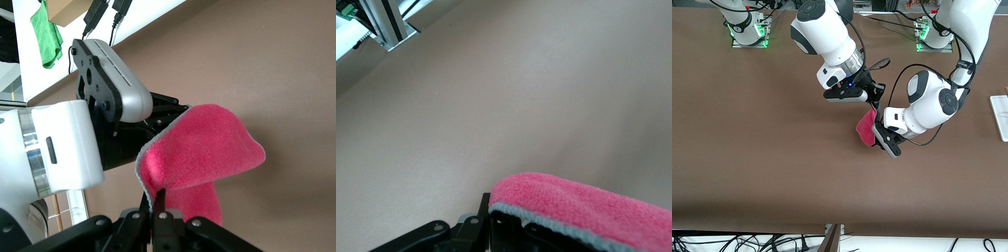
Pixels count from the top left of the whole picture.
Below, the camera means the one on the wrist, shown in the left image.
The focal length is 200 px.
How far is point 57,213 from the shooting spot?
816 mm

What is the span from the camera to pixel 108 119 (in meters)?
0.156

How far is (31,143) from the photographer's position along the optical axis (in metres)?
0.147

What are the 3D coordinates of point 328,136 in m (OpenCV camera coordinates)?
(0.312, 0.018, 0.393)

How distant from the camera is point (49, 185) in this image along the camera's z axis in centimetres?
15.1

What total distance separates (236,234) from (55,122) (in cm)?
50.1

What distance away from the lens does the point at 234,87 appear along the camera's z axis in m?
0.494

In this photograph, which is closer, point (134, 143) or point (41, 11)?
point (134, 143)

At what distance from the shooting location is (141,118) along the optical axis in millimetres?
161

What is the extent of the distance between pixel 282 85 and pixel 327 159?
173mm

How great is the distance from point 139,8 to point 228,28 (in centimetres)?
32.3

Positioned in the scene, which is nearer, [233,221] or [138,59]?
[233,221]

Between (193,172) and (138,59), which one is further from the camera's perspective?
(138,59)

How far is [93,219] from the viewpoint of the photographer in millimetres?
110

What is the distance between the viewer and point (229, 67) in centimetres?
49.9

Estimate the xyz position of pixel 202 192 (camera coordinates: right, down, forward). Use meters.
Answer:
(0.033, 0.066, 0.202)

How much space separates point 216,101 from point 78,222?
76.5 centimetres
